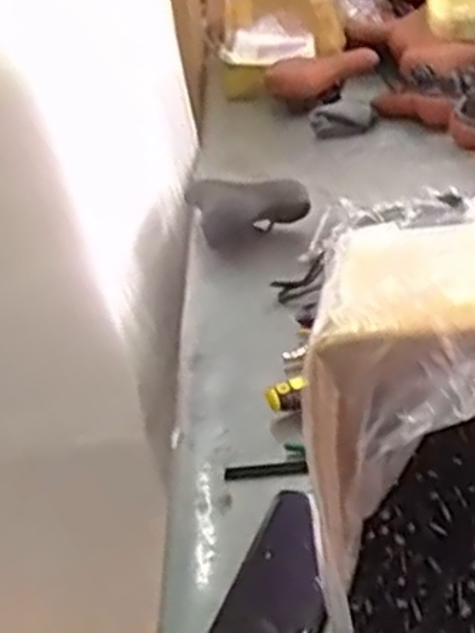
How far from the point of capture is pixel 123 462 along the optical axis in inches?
50.21

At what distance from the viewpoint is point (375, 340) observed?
47.7cm

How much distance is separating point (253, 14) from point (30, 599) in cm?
182.6

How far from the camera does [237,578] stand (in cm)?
68.8

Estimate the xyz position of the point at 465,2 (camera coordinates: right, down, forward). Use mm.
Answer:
(342, -472, 1288)

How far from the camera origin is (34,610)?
1.344 meters

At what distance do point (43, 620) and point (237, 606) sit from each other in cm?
76.8

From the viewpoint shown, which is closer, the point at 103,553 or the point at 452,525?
the point at 452,525

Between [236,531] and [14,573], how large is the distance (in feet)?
2.162

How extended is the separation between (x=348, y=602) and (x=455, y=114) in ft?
4.115

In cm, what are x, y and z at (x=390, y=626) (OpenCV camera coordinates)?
(9.7, 19.5, 57.2)

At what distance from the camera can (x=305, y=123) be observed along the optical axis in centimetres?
189.5

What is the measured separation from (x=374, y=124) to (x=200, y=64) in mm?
1069

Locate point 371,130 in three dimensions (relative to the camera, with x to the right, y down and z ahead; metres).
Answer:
(0.282, -0.392, 1.842)

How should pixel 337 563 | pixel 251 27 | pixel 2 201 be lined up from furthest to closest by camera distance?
pixel 251 27
pixel 2 201
pixel 337 563

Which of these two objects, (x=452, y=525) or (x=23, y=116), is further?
(x=23, y=116)

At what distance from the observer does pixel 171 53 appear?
1.912 meters

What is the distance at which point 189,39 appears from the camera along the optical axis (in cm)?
268.0

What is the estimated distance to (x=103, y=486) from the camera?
129.0cm

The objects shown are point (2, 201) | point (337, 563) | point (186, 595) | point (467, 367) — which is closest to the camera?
point (467, 367)

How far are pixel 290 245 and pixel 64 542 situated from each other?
53.8 cm

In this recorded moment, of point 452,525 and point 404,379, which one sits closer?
point 404,379

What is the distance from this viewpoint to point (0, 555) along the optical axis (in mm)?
1299
